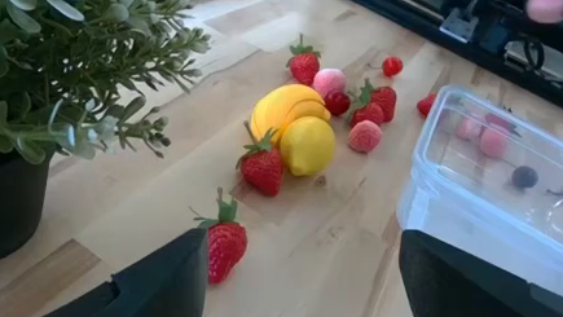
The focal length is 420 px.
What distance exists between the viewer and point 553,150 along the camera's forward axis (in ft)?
1.33

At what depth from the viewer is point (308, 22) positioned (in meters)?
0.55

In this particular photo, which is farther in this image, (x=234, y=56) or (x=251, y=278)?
(x=234, y=56)

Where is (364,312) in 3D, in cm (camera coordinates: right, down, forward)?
(4.6, 8.6, 23.1)

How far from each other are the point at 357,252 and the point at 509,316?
19.7 centimetres

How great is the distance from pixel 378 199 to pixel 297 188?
0.195 ft

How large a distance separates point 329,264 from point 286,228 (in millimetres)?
34

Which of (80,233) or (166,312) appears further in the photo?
(80,233)

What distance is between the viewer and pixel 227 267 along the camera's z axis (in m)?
0.23

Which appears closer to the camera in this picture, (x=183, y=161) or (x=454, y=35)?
(x=183, y=161)

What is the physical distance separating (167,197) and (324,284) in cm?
10.6

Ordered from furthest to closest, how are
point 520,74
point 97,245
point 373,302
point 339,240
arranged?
point 520,74 > point 339,240 > point 373,302 > point 97,245

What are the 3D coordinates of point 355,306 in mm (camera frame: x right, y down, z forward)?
(41, 83, 232)

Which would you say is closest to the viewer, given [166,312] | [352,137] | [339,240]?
[166,312]

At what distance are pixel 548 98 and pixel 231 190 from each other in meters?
0.62

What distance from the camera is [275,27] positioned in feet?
1.54

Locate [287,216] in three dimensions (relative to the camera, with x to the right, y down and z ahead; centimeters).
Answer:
(0.4, 3.7, 26.5)

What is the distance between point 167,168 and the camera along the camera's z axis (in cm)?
26.7

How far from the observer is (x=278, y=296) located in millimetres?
224

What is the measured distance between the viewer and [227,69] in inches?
14.68

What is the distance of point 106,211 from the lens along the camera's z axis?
233mm

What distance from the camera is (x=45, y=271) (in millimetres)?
200

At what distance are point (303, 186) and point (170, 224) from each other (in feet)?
0.31
